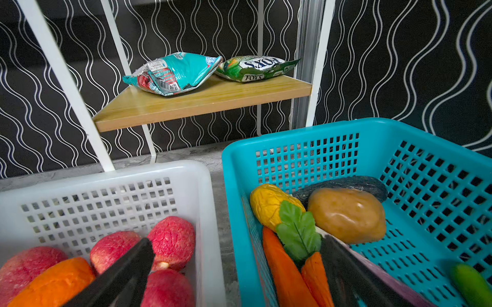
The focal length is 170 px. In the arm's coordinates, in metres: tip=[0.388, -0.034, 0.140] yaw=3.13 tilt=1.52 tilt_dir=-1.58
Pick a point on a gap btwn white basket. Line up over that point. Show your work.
Gap btwn white basket: pixel (106, 175)
Spot straight below the gripper: (239, 275)
Gap right in the image ≈ -0.159 m
Gap up in the image ≈ 0.111 m
Image right, in the arm's axes = (cos(yaw), sin(yaw)) = (cos(3.13), sin(3.13)) = (-1.000, 0.012)
Image up, in the arm's axes = (-sin(yaw), cos(yaw)) = (-0.012, -1.000)
Move = gap right × image right + gap up × image up = -0.159 × (-1.000, 0.012) + 0.111 × (-0.012, -1.000) = (0.158, -0.113) m
New position = tip + move = (0.388, -0.034) + (0.158, -0.113) = (0.546, -0.147) m
Length of the move = √(0.158² + (-0.113)²) = 0.194 m
Already lined up (within 0.02 m)? 0.194 ≥ 0.02, so no
